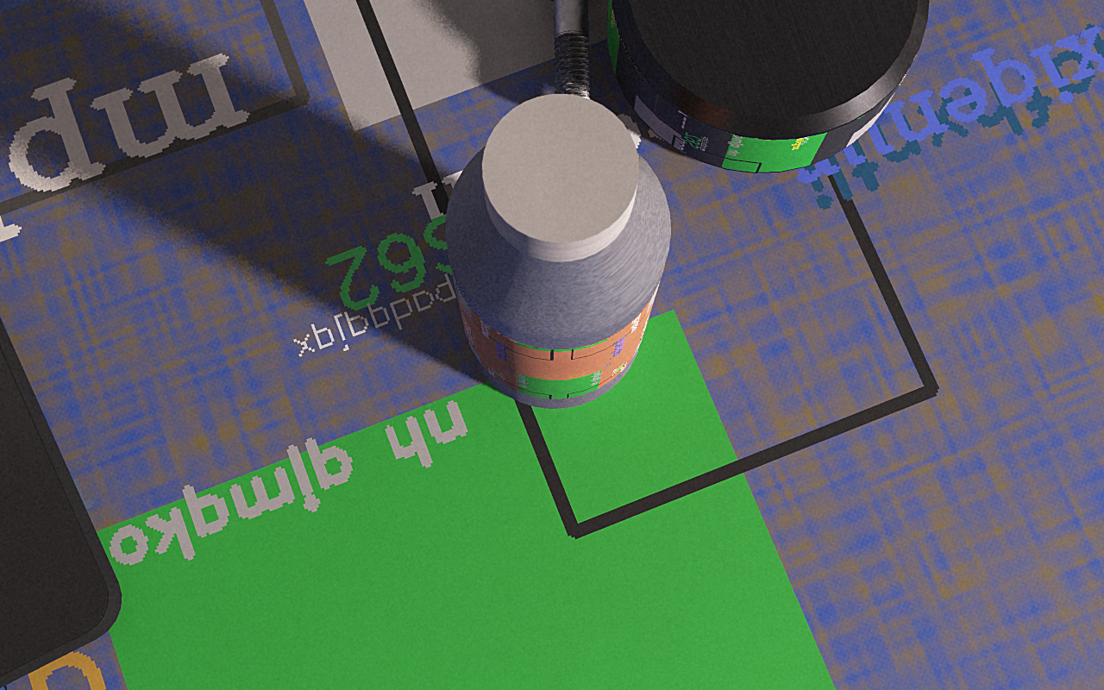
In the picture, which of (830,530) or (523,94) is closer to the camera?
(830,530)

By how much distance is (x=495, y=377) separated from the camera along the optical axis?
378 millimetres

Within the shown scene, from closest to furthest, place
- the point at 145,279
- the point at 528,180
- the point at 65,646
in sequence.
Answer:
the point at 528,180, the point at 65,646, the point at 145,279

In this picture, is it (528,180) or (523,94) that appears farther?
(523,94)

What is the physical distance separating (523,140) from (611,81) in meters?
0.142

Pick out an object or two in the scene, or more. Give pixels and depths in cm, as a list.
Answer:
- bottle [556, 251]: 27.9 cm

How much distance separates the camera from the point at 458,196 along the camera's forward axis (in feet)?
1.014

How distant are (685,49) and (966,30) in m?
0.095

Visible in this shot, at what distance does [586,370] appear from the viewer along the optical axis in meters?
0.347

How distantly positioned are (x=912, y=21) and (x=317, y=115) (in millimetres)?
165

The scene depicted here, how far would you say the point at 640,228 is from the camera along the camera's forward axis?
29.8cm

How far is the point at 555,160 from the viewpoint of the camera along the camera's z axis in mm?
277

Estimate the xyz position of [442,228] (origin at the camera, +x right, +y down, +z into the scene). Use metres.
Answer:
(-0.031, -0.033, 0.403)

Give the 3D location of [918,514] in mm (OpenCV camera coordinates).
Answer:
(98, 45, 387)

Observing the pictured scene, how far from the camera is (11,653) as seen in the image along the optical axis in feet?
1.210

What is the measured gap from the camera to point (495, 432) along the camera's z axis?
1.282 feet

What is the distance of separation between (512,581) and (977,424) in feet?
0.435

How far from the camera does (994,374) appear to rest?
1.297ft
